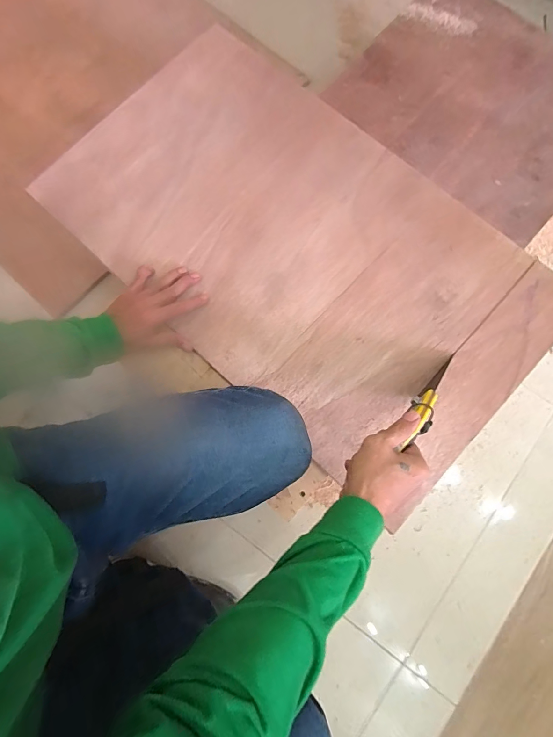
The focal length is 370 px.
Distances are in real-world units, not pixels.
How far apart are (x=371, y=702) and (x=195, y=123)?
1125 mm

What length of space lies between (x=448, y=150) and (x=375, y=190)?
6.48 inches

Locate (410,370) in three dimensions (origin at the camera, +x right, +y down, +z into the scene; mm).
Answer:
(212, 3, 585)

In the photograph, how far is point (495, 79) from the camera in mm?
712

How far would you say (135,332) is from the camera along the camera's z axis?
564mm

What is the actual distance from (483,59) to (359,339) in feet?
2.07

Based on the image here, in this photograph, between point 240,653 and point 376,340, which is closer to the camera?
point 240,653

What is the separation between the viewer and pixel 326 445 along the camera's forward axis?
0.56m

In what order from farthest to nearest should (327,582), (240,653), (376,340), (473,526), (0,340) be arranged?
(473,526)
(376,340)
(0,340)
(327,582)
(240,653)

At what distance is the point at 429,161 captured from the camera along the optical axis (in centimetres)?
66.5

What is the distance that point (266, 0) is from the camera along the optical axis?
1007mm

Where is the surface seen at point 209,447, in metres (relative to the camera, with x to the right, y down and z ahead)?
(-0.076, 0.089, 0.409)

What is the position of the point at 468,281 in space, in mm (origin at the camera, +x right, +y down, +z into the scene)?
(315, -144, 610)

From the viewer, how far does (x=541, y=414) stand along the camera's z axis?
790mm

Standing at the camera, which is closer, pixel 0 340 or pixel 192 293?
pixel 0 340

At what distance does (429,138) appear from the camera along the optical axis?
678mm

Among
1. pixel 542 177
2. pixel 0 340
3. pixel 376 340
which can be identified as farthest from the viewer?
pixel 542 177

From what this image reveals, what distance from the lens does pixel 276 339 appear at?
59.8cm

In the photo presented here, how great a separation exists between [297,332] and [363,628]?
0.59 metres

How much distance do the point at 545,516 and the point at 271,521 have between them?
55.9cm

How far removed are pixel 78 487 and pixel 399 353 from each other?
482mm

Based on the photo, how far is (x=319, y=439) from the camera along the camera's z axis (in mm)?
565

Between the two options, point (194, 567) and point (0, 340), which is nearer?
point (0, 340)
